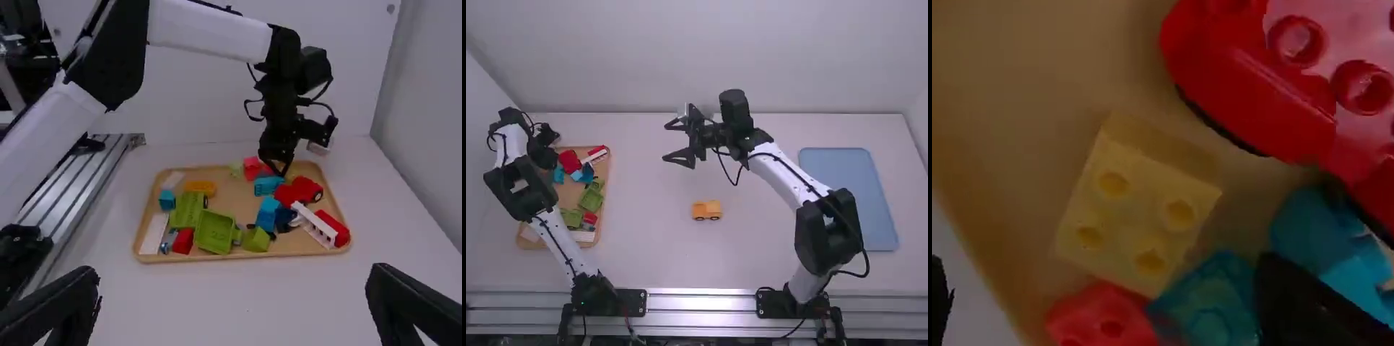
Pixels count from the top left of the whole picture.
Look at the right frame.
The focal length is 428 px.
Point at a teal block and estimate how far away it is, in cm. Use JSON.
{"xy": [1210, 314], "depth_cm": 12.2}
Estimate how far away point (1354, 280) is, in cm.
8.7
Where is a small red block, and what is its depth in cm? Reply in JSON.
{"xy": [1107, 332], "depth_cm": 13.3}
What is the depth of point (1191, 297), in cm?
12.5
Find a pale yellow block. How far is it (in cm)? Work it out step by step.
Location: (1129, 206)
Edges: (1106, 279), (1172, 136)
Size in the image = sqrt((1172 - 1106)**2 + (279 - 136)**2) = 157 px
True size ~ 4.4 cm
Depth = focal length * true size / size in the image = 428 * 4.4 / 157 = 12.0 cm
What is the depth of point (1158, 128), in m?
0.119
